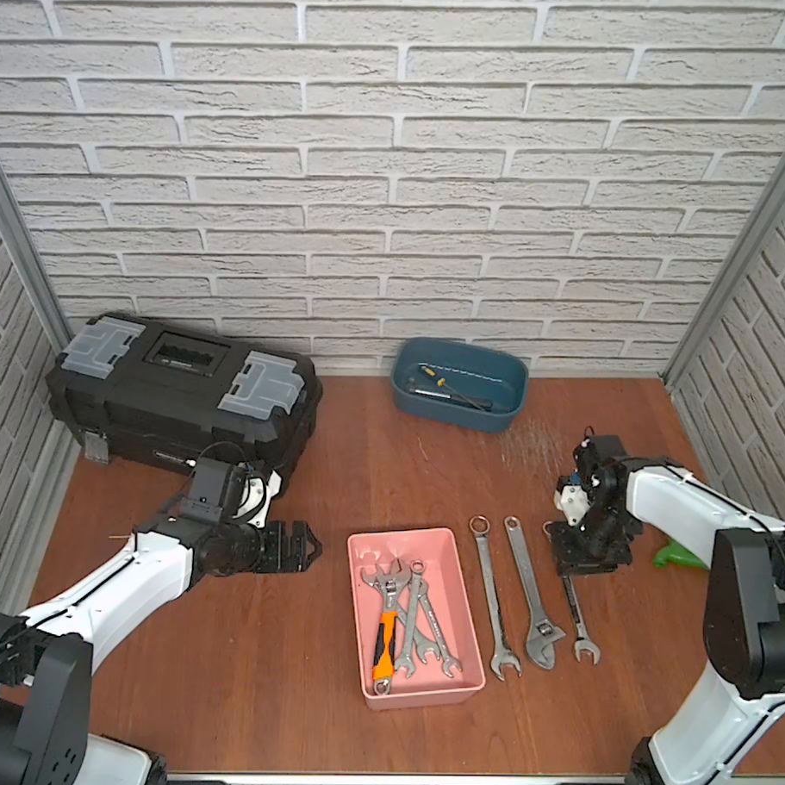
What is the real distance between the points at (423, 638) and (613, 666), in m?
0.267
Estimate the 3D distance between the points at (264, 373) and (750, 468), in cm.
81.9
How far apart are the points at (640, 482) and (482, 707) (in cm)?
37.7
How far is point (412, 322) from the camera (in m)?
1.179
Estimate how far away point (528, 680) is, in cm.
85.9
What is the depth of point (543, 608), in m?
0.926
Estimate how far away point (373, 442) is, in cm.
112.4
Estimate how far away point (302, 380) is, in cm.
98.3
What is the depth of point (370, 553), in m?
0.974
